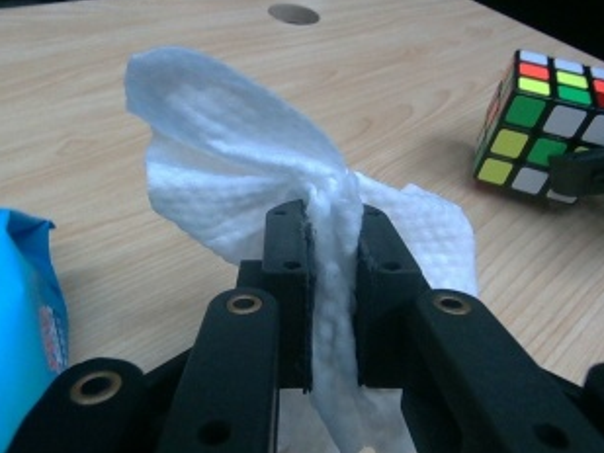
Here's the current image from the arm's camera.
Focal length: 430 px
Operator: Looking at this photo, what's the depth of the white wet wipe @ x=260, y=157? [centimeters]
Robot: 12.7 centimeters.
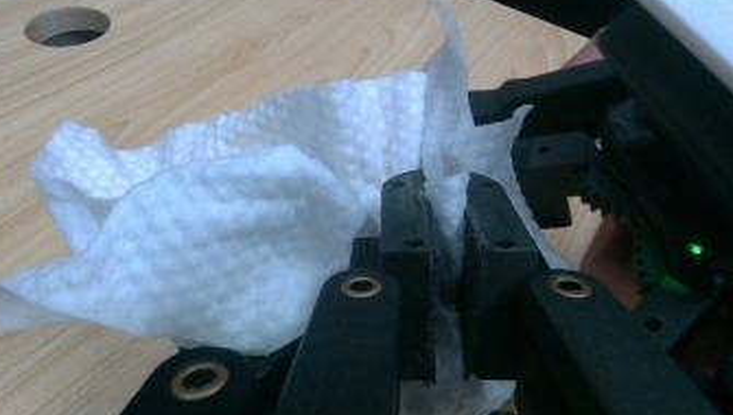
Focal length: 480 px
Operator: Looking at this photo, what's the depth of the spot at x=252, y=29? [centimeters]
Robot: 34.1 centimeters.
